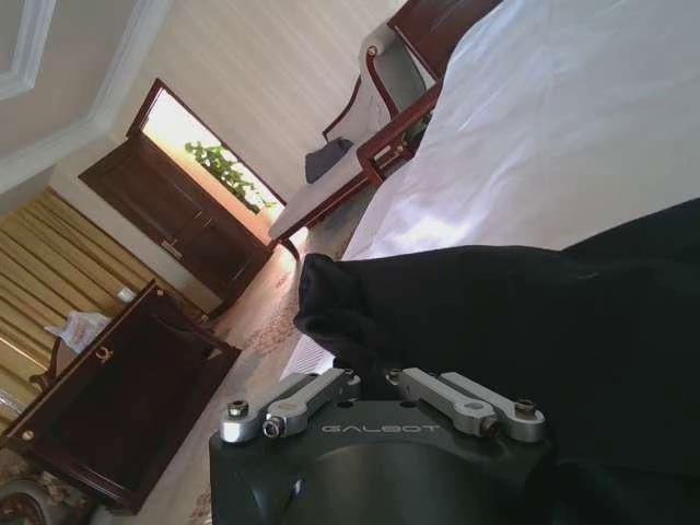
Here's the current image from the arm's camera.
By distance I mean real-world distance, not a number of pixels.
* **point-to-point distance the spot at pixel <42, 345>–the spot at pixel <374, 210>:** 3.73 meters
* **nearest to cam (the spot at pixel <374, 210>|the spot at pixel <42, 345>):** the spot at pixel <374, 210>
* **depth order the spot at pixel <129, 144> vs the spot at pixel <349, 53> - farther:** the spot at pixel <129, 144>
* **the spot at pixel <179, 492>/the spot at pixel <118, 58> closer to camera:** the spot at pixel <179, 492>
